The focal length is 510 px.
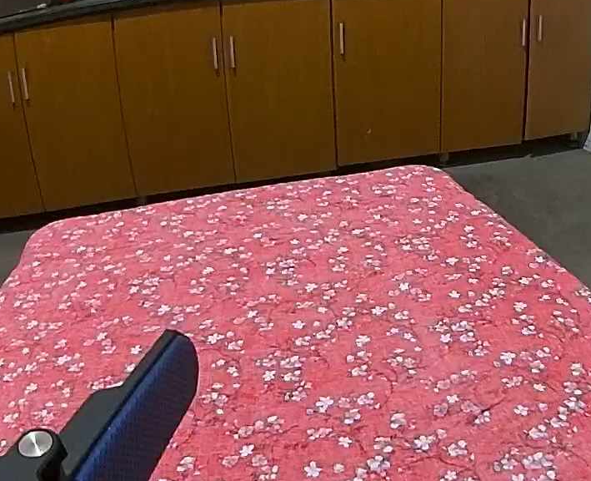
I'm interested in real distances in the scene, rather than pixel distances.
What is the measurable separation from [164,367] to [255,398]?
0.238 metres

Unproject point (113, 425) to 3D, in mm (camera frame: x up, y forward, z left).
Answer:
(-33, 85, 34)

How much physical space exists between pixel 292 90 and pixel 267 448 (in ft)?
5.129

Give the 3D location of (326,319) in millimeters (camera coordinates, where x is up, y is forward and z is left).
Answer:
(-61, 399, -23)

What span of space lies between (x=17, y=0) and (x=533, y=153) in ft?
7.772

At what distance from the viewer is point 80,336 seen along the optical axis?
40.4 centimetres

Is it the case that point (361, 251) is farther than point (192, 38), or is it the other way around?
point (192, 38)

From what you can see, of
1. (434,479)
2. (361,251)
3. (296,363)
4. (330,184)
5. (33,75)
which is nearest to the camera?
(434,479)

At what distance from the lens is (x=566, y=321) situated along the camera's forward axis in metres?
0.351

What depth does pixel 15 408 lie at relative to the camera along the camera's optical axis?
32.8cm

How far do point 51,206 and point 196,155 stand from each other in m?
0.598

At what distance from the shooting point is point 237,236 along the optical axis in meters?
0.542

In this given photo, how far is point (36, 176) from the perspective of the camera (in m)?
1.705

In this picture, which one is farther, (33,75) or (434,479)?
(33,75)

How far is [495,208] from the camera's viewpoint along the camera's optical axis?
1.612 meters

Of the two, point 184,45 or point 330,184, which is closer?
point 330,184

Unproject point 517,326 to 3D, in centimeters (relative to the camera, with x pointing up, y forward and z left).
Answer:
(-6.8, 35.7, -16.3)

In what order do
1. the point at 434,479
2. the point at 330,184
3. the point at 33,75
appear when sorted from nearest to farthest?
the point at 434,479, the point at 330,184, the point at 33,75

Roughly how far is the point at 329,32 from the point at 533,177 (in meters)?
0.939

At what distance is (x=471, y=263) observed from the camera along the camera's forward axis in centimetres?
44.3

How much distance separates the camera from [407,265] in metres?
0.454

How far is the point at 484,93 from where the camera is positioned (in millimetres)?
1816

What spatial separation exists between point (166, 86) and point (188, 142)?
0.211 meters
